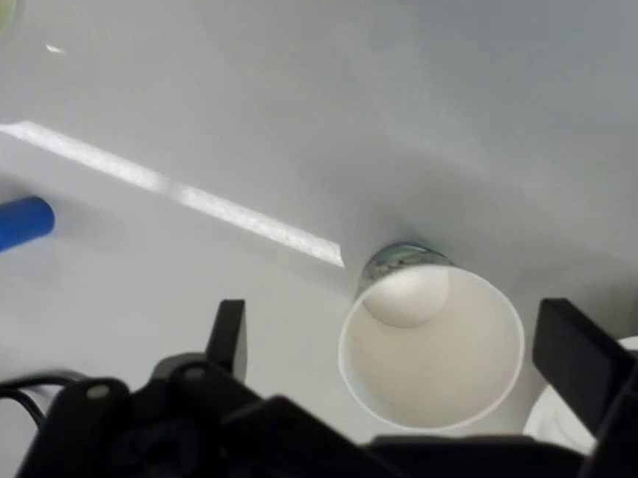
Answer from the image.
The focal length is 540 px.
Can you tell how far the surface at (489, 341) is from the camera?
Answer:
Approximately 0.290 m
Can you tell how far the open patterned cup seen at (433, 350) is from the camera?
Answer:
Approximately 0.339 m
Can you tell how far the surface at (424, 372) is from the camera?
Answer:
Approximately 0.321 m
